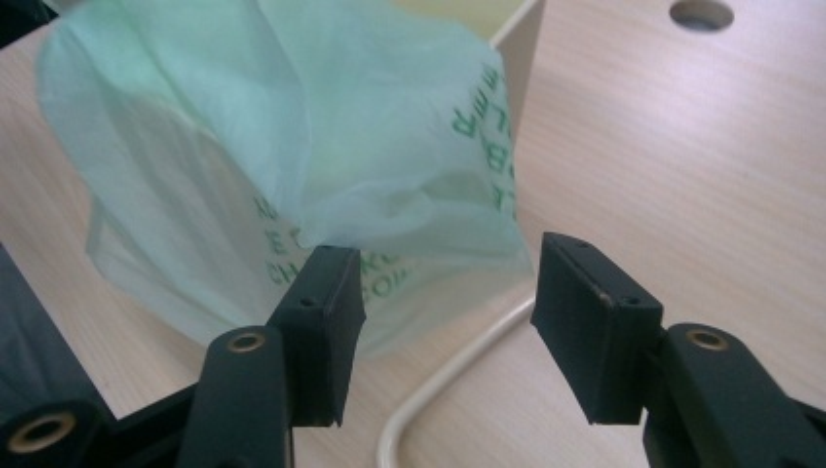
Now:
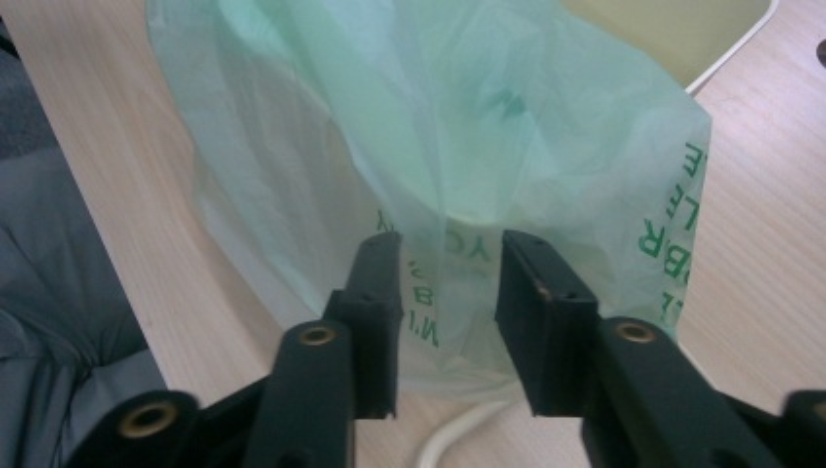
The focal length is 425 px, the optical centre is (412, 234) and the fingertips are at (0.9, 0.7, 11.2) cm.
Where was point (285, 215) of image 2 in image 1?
[191, 240]
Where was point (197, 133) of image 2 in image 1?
[97, 186]
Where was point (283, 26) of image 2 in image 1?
[149, 62]
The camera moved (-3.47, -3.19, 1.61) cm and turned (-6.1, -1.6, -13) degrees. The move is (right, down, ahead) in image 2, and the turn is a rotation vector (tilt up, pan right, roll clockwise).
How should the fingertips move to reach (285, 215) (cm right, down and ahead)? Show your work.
Same point in image 1: (191, 240)
Lens distortion: small
Corrected for the turn = (191, 240) rotated by (6.1, 1.6, 13) degrees = (213, 147)
Disparity in x = 213 − 285 = -72 px
Pixels from centre = 213 − 412 = -199 px
Depth = (focal length × move right − pixels from centre × move ahead) ÷ disparity = (425 × (-3.47) − (-199) × 1.61) ÷ (-72) = (-1474.75 − (-320.39)) ÷ (-72) = -1154.36 ÷ (-72) = 16.0 cm
Right of the camera = (x − centre x) × depth ÷ focal length = (285 − 412) × 16.0 ÷ 425 = -4.8 cm
Down from the camera = (y − centre y) × depth ÷ focal length = (215 − 234) × 16.0 ÷ 425 = -0.7 cm
Offset = (right, down, depth) − fingertips = (-4.8, -0.7, 16.0) − (0.9, 0.7, 11.2) = (-5.7, -1.4, 4.8) cm
Is that point where the fingertips would close? no
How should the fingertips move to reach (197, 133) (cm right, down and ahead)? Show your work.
Same point in image 1: (97, 186)
Lens distortion: small
Corrected for the turn = (97, 186) rotated by (6.1, 1.6, 13) degrees = (131, 72)
Disparity in x = 131 − 197 = -66 px
Pixels from centre = 131 − 412 = -281 px
Depth = (focal length × move right − pixels from centre × move ahead) ÷ disparity = (425 × (-3.47) − (-281) × 1.61) ÷ (-66) = (-1474.75 − (-452.41)) ÷ (-66) = -1022.34 ÷ (-66) = 15.5 cm
Right of the camera = (x − centre x) × depth ÷ focal length = (197 − 412) × 15.5 ÷ 425 = -7.8 cm
Down from the camera = (y − centre y) × depth ÷ focal length = (133 − 234) × 15.5 ÷ 425 = -3.7 cm
Offset = (right, down, depth) − fingertips = (-7.8, -3.7, 15.5) − (0.9, 0.7, 11.2) = (-8.7, -4.4, 4.3) cm
Is that point where the fingertips would close? no
